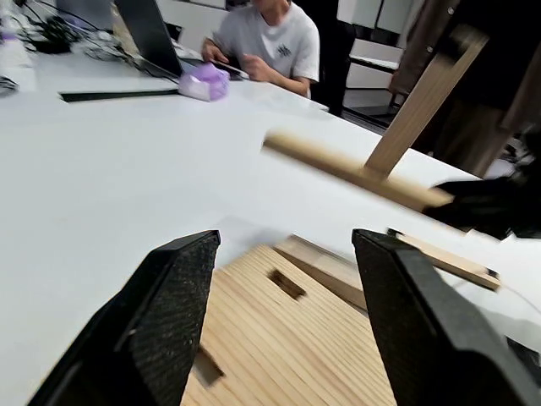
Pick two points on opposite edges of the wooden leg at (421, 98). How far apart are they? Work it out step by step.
Physical size ≈ 2.2 cm
Edge pixels: (412, 91), (437, 109)
Size in the image = sqrt((437 - 412)^2 + (109 - 91)^2) = 31 px
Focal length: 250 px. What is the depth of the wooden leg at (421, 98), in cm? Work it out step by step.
Distance = focal length * physical size / size in the image = 250 * 2.2 / 31 = 17.7 cm
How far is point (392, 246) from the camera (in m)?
0.07
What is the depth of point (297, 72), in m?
1.02
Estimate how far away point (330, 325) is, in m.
0.19
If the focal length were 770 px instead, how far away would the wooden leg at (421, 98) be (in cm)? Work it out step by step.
Distance = focal length * physical size / size in the image = 770 * 2.2 / 31 = 54.6 cm
